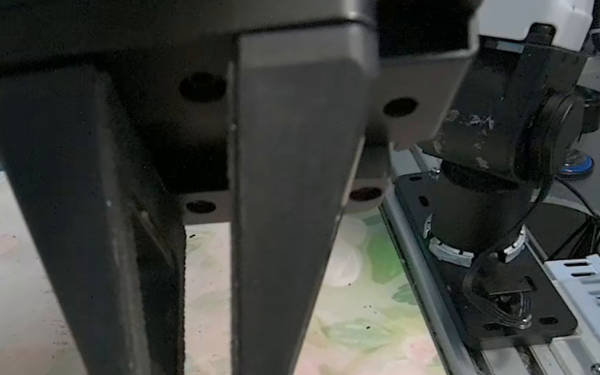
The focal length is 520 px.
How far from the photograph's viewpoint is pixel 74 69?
7.6 centimetres

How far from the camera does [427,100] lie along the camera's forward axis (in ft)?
0.343

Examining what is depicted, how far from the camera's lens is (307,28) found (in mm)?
77

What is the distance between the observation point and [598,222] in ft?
1.498

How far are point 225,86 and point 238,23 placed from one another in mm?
11

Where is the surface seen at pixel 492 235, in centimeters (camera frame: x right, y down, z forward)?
(12.8, 3.5, 38.8)

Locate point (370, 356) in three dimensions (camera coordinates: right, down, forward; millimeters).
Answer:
(47, 109, 352)

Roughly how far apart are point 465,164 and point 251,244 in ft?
0.990

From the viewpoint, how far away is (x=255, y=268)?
3.23 inches

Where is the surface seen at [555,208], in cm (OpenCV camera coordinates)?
(20.0, 2.3, 47.1)

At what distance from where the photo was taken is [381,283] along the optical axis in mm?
412

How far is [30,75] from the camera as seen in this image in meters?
0.075

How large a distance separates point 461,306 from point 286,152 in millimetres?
325

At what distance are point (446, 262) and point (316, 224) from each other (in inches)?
13.62

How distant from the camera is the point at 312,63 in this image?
76mm

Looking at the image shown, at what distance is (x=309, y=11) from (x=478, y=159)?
0.285 metres

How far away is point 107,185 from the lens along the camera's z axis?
7.8 cm

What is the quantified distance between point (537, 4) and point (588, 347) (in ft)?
0.633
